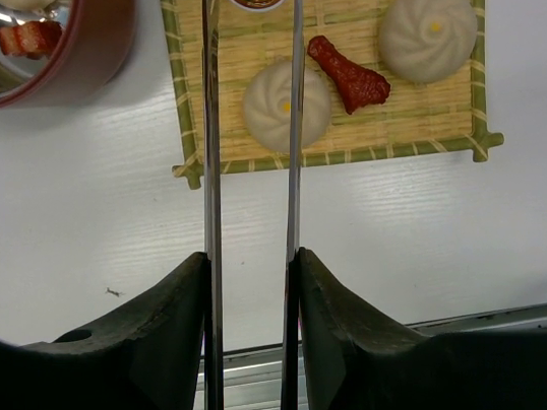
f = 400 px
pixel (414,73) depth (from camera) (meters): 0.256
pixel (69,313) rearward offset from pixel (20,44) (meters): 0.083
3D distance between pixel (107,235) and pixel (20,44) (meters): 0.151
